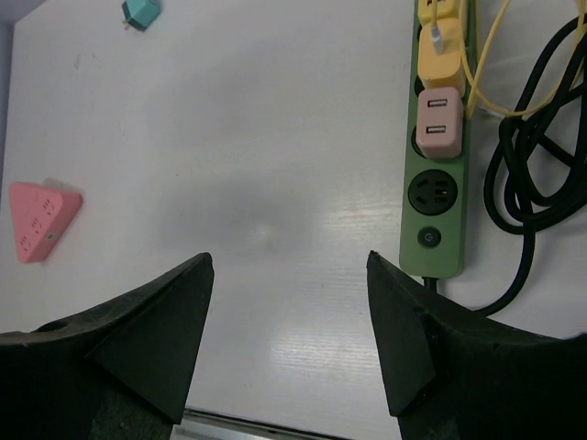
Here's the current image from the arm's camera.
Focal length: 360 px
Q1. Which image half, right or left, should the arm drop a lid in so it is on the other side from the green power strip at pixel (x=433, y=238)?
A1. left

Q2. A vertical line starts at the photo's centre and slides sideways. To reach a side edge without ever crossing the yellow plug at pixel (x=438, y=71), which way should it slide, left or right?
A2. left

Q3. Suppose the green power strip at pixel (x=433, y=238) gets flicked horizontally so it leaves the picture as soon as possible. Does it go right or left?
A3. right

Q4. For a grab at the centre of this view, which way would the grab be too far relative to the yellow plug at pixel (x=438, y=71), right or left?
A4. left

